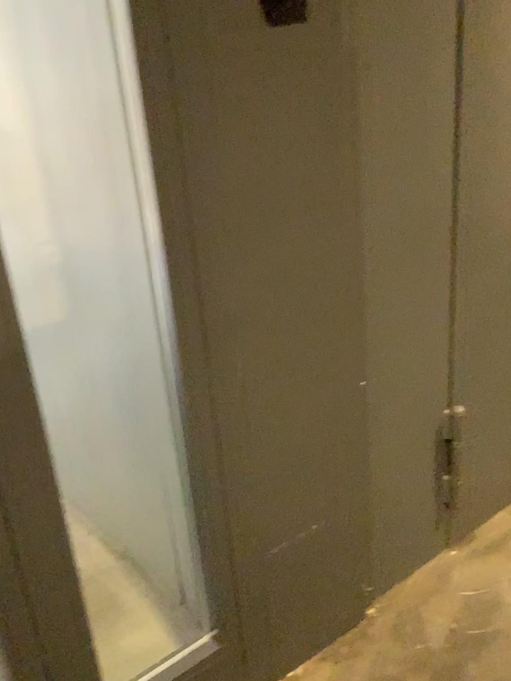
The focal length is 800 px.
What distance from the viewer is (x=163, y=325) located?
55.5 inches

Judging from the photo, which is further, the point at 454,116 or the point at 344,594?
the point at 344,594

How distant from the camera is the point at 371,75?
1.56 m

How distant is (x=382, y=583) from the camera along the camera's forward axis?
2.07 m

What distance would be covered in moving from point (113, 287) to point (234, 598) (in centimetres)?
71

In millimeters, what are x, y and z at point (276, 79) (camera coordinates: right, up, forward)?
(36, 452, 1390)

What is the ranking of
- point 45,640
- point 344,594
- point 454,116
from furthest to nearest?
point 344,594, point 454,116, point 45,640

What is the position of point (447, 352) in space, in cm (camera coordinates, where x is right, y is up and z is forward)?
(48, -3, 199)

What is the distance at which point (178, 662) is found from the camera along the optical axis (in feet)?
5.55

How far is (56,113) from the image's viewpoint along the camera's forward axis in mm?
1690

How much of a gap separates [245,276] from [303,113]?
0.31 m

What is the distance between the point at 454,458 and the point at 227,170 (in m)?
1.15

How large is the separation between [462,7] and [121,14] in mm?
829

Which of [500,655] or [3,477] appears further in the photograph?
[500,655]

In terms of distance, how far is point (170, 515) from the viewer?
1845 millimetres

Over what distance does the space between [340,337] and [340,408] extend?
0.17 metres

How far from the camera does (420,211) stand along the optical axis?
1.78 meters

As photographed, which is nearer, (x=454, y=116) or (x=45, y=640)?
(x=45, y=640)

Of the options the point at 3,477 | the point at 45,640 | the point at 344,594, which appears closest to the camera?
the point at 3,477

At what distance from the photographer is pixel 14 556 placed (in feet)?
4.38

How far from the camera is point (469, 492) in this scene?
88.7 inches

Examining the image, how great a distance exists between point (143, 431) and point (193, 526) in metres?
0.35

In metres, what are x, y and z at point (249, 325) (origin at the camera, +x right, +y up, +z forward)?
(-0.01, 0.03, 1.51)
